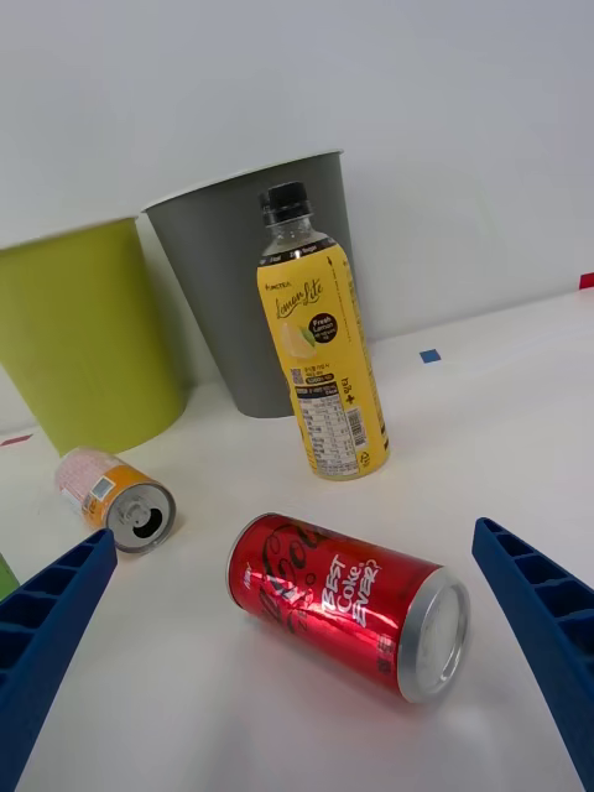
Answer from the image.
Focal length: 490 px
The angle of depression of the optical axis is 21°.
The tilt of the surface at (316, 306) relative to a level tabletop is 88°.
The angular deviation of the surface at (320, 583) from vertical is 55°.
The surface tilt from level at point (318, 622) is 68°.
